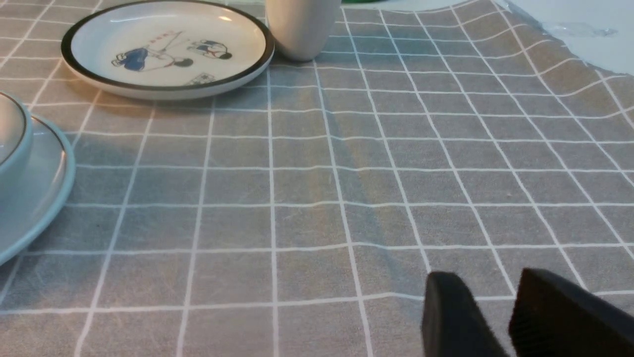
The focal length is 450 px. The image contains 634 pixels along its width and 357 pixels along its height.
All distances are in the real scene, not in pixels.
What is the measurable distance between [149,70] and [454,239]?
306mm

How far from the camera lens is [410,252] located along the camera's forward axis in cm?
29.2

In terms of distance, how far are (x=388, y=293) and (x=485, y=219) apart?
0.10m

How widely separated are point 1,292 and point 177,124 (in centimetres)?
17.5

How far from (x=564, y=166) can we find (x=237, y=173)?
0.883 ft

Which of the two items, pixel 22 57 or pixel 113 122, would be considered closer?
pixel 113 122

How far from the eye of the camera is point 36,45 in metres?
0.44

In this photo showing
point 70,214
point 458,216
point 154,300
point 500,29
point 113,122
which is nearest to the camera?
point 154,300

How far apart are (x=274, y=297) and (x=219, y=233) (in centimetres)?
6.0

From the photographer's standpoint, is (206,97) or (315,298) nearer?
(315,298)

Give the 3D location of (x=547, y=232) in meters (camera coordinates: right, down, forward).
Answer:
(0.156, 0.032, 0.318)

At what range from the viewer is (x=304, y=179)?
0.34 metres

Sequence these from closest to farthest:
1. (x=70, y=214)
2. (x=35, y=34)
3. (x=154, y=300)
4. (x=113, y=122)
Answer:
(x=154, y=300)
(x=70, y=214)
(x=113, y=122)
(x=35, y=34)

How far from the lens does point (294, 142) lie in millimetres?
367

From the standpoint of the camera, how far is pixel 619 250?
12.27 inches

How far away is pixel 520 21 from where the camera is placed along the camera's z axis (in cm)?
55.5

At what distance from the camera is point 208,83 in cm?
38.3

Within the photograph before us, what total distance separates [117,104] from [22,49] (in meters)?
0.14

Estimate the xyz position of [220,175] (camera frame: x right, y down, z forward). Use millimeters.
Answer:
(-77, -8, 329)

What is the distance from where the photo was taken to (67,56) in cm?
38.8

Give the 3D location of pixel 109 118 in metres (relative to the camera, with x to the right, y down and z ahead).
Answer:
(-0.175, -0.055, 0.365)

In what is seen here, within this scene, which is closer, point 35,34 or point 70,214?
point 70,214

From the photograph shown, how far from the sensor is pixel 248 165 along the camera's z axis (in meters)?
0.34
